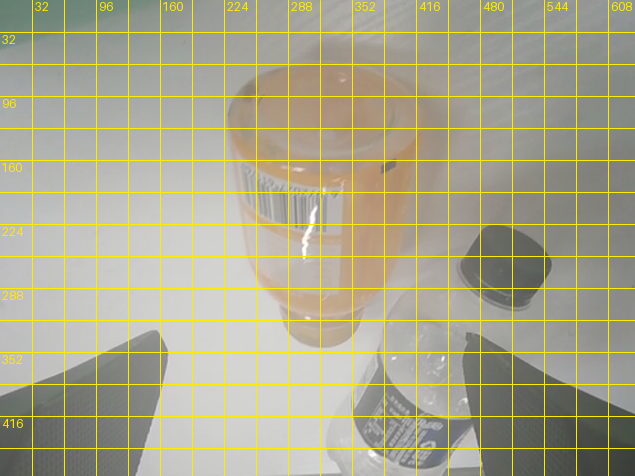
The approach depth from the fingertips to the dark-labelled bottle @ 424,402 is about thirteen millimetres.
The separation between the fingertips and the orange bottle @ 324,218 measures thirty-nine millimetres.
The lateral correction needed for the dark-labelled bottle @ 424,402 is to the right.
